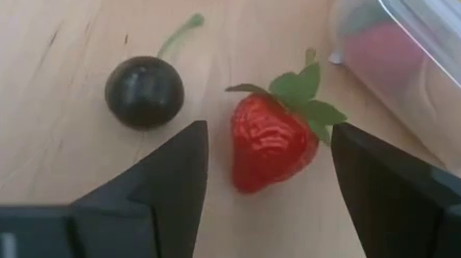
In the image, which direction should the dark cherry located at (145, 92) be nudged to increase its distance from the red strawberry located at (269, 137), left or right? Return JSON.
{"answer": "left"}
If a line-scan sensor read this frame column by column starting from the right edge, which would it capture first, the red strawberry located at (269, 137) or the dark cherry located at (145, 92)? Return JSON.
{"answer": "the red strawberry"}
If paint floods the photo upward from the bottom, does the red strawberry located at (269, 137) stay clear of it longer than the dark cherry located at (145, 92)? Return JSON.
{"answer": "no"}
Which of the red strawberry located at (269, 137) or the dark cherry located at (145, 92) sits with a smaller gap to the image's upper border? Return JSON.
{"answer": "the dark cherry"}
